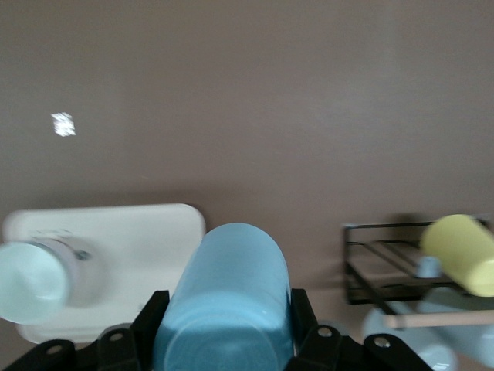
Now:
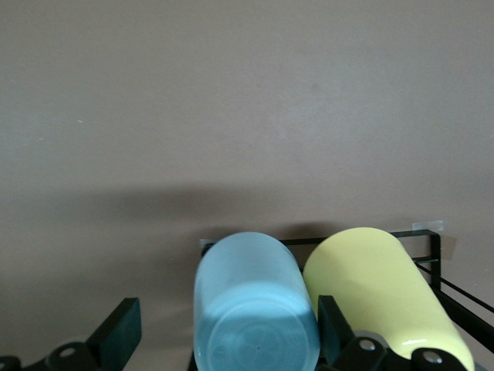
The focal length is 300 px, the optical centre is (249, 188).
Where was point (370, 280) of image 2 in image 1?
[471, 238]
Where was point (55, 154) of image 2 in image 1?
[261, 172]
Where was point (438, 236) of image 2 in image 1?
[485, 222]
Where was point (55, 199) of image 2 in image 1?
[259, 198]
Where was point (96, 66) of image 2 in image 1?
[290, 120]
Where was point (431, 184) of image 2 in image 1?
[483, 191]
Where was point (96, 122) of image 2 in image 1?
[287, 153]
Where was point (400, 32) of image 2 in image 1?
[468, 102]
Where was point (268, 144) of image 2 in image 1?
[387, 167]
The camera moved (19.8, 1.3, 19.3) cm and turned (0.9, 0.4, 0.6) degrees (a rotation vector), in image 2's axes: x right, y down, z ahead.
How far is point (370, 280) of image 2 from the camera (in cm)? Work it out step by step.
Same point in image 1: (471, 238)
Lens distortion: small
Without the rotation = (471, 238) rotated by (-0.9, -0.4, -0.6) degrees = (469, 240)
Disparity in x = 469 - 370 = 99 px
Pixels from centre = 469 - 249 = 220 px
Depth = (focal length * move right - pixels from centre * move ahead) / disparity = (300 * 19.8 - 220 * 19.3) / 99 = (5940 - 4246) / 99 = 1694 / 99 = 17.1 cm
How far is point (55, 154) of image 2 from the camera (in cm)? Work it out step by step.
Same point in image 1: (261, 172)
Lens distortion: small
Without the rotation = (261, 172) rotated by (-0.9, -0.4, -0.6) degrees = (259, 177)
Disparity in x = 259 - 55 = 204 px
Pixels from centre = 259 - 249 = 10 px
Depth = (focal length * move right - pixels from centre * move ahead) / disparity = (300 * 19.8 - 10 * 19.3) / 204 = (5940 - 193) / 204 = 5747 / 204 = 28.2 cm
